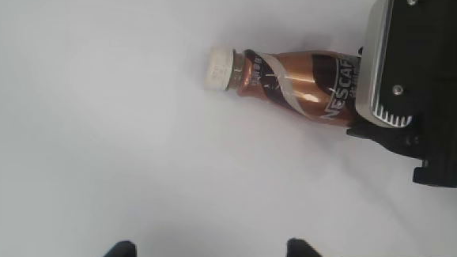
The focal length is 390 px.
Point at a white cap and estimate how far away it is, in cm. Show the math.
Pixel: (218, 73)
Opposite edges: (216, 88), (223, 48)
Size in the image = √((223 − 216)² + (88 − 48)²) = 41 px
True size ≈ 3.1 cm
Depth = focal length × true size ÷ size in the image = 390 × 3.1 ÷ 41 = 29.5 cm
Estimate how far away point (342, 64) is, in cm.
30.6
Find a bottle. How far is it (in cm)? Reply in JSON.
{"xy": [311, 84], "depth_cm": 30.2}
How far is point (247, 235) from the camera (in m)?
0.357
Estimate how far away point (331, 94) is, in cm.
30.3
